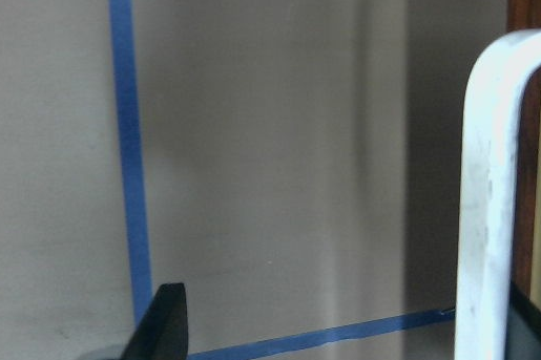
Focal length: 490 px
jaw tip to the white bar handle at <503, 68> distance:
88 mm
